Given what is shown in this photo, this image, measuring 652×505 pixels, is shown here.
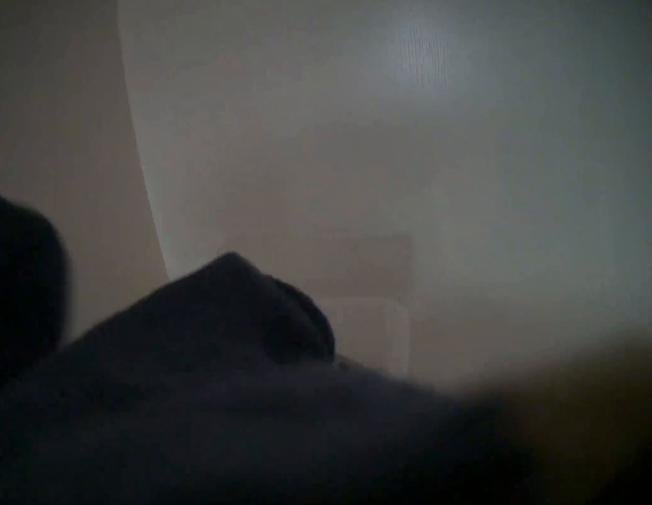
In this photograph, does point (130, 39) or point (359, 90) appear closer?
point (359, 90)

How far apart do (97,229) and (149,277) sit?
13.9 centimetres

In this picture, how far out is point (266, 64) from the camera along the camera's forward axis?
1.493 feet

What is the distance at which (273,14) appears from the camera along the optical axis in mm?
430

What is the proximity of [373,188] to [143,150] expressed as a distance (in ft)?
1.47

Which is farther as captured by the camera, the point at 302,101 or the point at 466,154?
the point at 302,101

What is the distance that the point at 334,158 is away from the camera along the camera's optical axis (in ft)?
1.54

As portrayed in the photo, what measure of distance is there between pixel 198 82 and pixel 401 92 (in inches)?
13.22

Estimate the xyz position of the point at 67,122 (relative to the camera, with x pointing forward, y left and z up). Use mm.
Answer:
(417, 413, 214)

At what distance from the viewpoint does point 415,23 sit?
0.39m

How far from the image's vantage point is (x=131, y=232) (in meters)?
0.54

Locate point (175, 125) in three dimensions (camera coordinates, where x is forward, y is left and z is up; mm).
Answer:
(524, 270, 231)

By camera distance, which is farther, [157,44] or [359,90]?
[157,44]

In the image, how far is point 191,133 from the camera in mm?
519

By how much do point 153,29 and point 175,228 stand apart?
0.37m

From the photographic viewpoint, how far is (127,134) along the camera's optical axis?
0.53m

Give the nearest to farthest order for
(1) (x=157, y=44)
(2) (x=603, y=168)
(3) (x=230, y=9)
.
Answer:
(2) (x=603, y=168) → (3) (x=230, y=9) → (1) (x=157, y=44)

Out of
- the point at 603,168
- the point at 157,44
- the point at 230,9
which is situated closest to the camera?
the point at 603,168

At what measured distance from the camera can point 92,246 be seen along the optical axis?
46.1 cm

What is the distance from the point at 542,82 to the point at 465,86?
0.10m

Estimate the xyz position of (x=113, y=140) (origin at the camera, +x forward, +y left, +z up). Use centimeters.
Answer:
(50.4, 38.4, 20.6)

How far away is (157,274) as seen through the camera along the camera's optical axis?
23.28 inches

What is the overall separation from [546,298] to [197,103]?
2.116 ft
